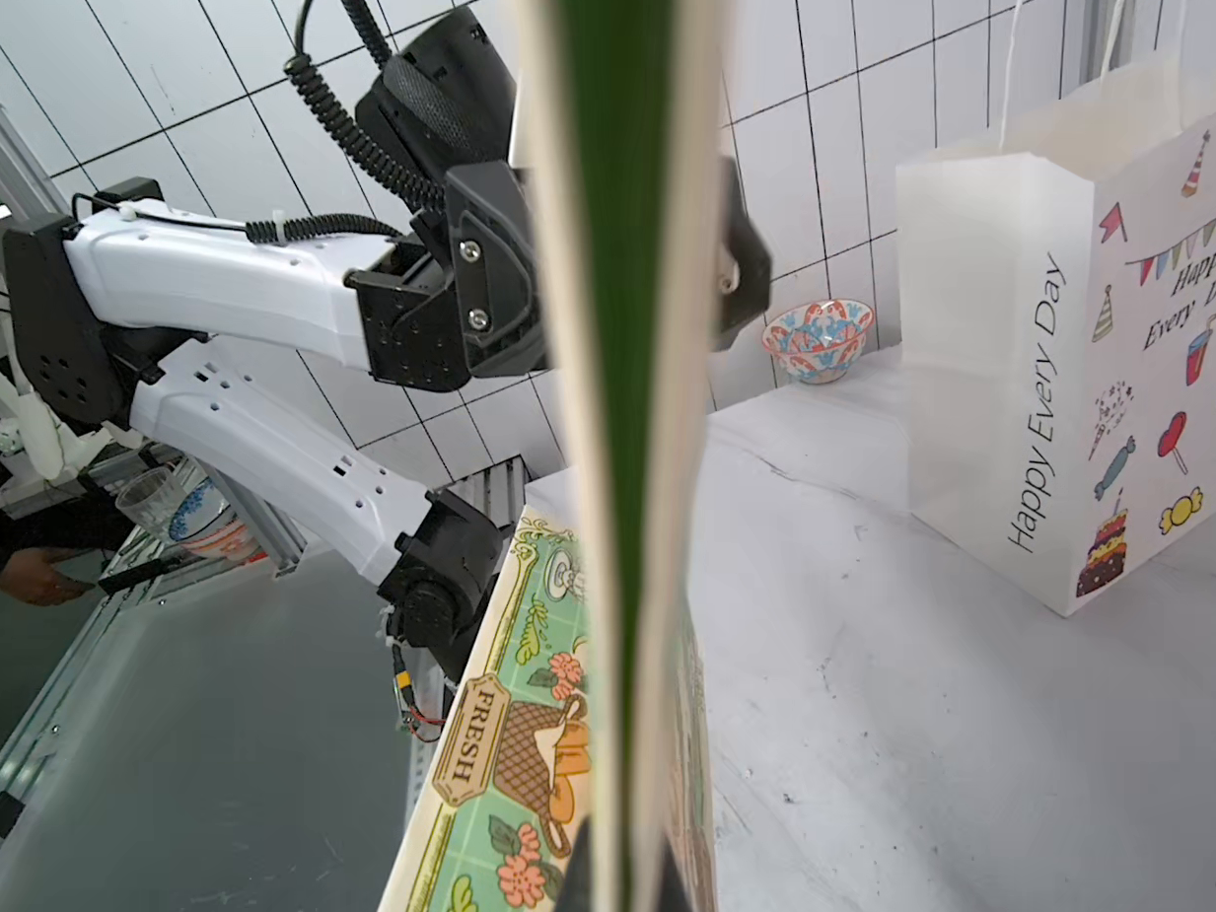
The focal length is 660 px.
Teleop here, how wide is the small patterned bowl at column 817, row 336 so I can set the jaws in cm? Leave out the unit.
Answer: 9.6
How far away does the white bag sit from the point where this was shot in cm? Leave out the unit.
Answer: 31.8
